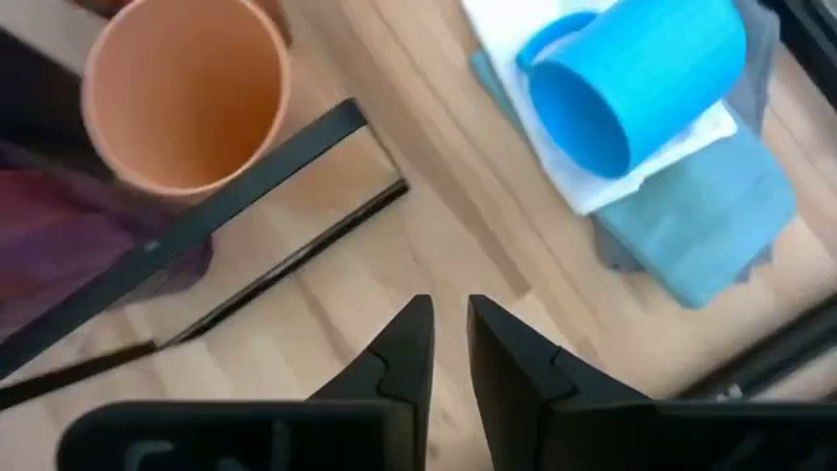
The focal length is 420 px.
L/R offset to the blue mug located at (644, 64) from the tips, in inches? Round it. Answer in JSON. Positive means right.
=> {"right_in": 4}
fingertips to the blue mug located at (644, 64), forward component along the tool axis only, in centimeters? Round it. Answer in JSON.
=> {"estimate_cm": 14}
